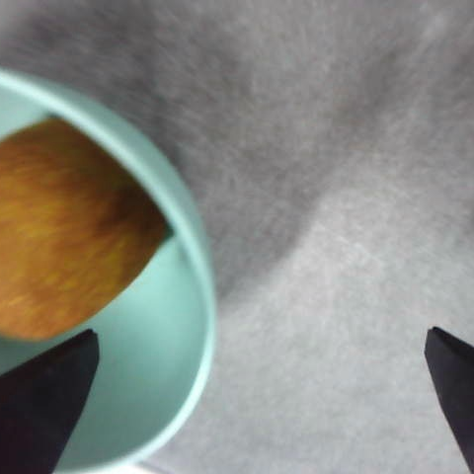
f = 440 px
Report fingertip-to-large round mint-green bowl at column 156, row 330 range. In cm, please.

Around 5.3 cm

Looking through the wrist camera, do I go up or down to face the small oval brownish-orange fruit head-on?

Up

Please say whether the small oval brownish-orange fruit lies to the right of the robot's hand. (Y/N)

N

Distance of the small oval brownish-orange fruit from the lens? In cm, please.

Around 11.3 cm

